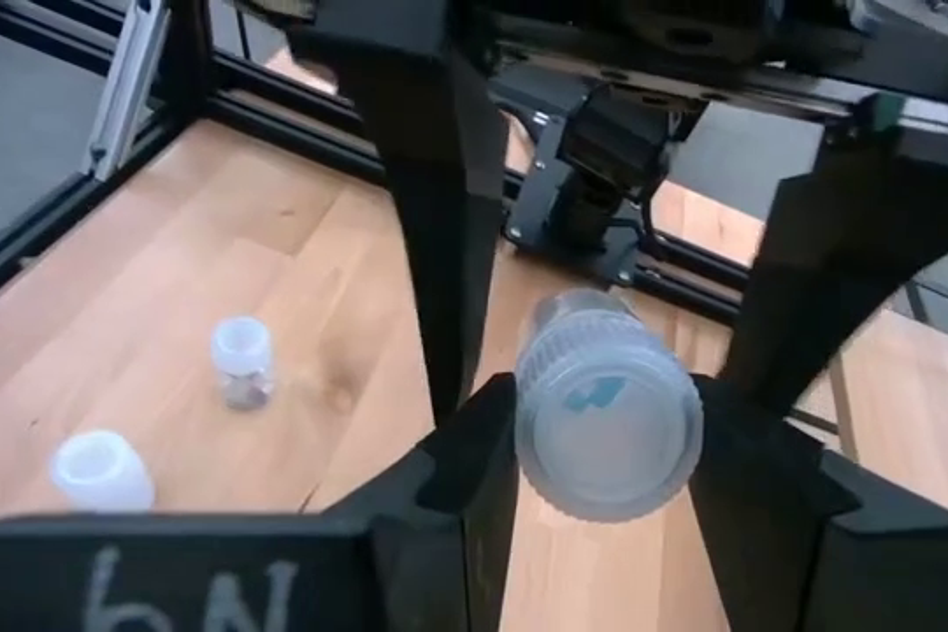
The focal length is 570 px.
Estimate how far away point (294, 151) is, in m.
0.534
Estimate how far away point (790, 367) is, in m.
0.112
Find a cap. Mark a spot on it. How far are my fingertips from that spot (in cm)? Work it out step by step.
Where the fingertips would meet: at (597, 413), depth ~ 10.9 cm
Cap: at (608, 430), depth ~ 9.6 cm
Forward = object depth - fingertip depth = 9.6 - 10.9 = -1.3 cm
Right of the fingertips ~ 0.1 cm
Down from the fingertips ~ 0.1 cm
Straight-line distance = sqrt(forward**2 + right**2 + down**2) = sqrt((-1.3)**2 + 0.1**2 + 0.1**2) = 1.3 cm
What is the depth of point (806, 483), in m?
0.070
